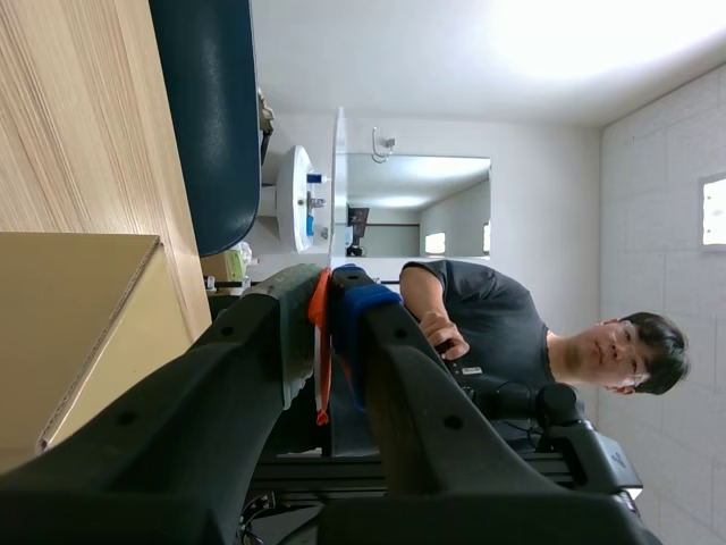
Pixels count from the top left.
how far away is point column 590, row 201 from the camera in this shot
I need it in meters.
~2.70 m
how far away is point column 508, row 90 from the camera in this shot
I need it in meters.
~2.25 m
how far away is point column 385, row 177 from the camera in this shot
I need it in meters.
~2.83 m
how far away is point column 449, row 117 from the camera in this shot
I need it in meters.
~2.61 m
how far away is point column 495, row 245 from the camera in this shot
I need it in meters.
~2.69 m
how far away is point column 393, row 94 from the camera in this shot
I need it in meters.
~2.34 m
